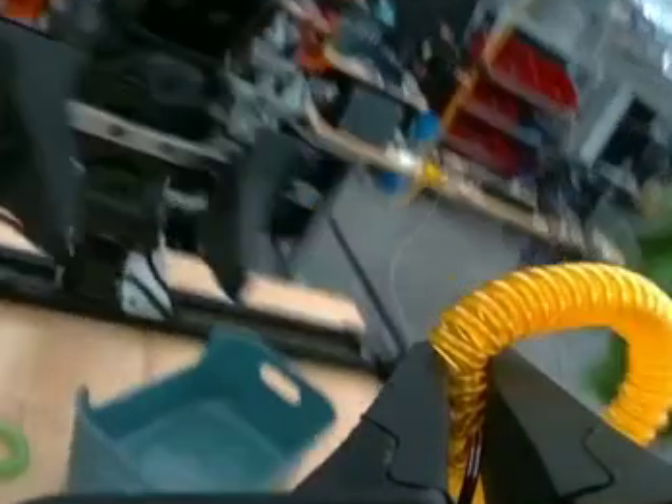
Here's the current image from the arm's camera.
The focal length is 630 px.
Tell me: pixel (244, 234) or pixel (389, 24), which is nearer the camera?
Pixel (244, 234).

Seen from the camera, which is farther off, pixel (528, 51) or pixel (620, 284)?
Pixel (528, 51) is the more distant one.

What distance is pixel (476, 275) from the camera at? Give it in m.
3.99 meters.

Along the viewing direction, how far away is pixel (601, 76)? Give it in m.
4.86 meters, roughly.

In three-dimensional space, how far apart are pixel (244, 234) and pixel (452, 325)? Give it in m.
Just about 0.14 meters.

